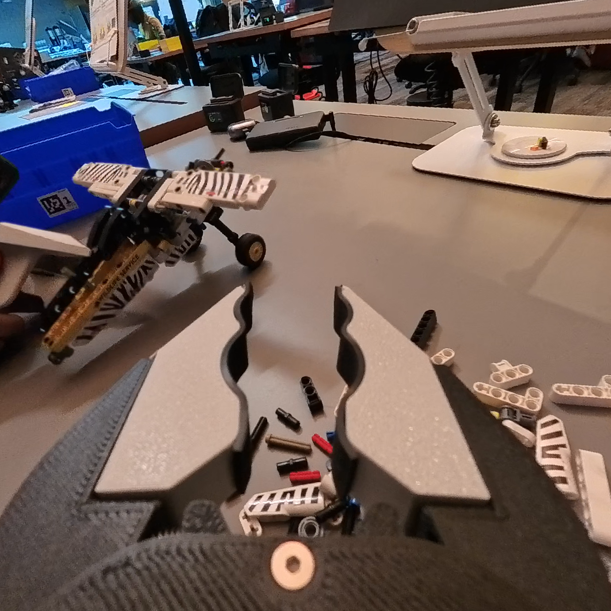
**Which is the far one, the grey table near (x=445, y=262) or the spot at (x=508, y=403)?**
The grey table near (x=445, y=262)

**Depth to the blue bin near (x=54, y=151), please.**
45.6cm

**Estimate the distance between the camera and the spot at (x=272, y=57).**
322.4cm

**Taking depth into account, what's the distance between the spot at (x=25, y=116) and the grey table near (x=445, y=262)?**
171.5cm

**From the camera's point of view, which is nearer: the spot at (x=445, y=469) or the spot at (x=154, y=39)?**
The spot at (x=445, y=469)

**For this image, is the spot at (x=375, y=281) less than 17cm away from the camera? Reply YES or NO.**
NO

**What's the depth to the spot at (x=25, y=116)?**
134.8cm

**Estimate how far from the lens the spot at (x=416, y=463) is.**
6.8cm

